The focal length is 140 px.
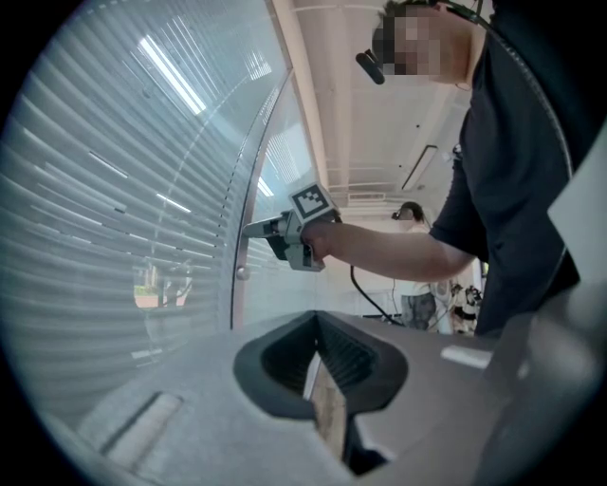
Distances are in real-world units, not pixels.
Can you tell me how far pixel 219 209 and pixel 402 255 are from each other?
1.246 ft

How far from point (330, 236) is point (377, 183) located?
14.412 ft

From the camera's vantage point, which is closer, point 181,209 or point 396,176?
point 181,209

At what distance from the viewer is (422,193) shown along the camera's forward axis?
12.028ft

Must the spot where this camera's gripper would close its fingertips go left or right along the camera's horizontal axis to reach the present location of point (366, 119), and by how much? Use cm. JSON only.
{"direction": "right", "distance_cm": 110.4}

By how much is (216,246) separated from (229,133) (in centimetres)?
28.3

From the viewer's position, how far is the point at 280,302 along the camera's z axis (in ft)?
1.876

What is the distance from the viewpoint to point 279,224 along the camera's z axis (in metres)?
0.279

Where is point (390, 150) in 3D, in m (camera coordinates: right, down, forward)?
(1.888, -2.044, 2.700)

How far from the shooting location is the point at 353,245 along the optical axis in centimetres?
24.7

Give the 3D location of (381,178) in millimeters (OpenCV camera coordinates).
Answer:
(2090, -1719, 3610)

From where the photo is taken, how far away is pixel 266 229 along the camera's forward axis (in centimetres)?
28.4

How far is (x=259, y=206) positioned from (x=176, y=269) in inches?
12.44

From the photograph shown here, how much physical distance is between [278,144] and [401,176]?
4110 millimetres

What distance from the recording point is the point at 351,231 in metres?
0.254

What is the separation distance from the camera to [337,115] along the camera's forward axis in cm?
213.7

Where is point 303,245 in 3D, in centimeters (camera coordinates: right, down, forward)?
(-0.8, 1.0, 26.1)

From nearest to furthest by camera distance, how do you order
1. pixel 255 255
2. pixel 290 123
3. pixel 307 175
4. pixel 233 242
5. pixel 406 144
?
pixel 233 242 < pixel 255 255 < pixel 290 123 < pixel 307 175 < pixel 406 144

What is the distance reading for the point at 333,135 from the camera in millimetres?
2594

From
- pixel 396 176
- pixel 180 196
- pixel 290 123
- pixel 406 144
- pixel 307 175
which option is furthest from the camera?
pixel 396 176

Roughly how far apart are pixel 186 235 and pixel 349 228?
0.291 m

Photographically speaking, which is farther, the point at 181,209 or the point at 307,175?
the point at 307,175

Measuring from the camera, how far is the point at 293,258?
271 millimetres

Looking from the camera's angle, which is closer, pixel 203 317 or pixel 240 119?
pixel 203 317

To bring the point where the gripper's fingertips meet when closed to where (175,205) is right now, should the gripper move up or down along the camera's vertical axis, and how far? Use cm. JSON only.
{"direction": "up", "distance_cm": 11.0}

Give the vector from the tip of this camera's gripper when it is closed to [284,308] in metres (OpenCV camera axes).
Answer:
(-0.114, 0.254, 0.493)

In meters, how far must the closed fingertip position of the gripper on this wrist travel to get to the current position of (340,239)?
0.162
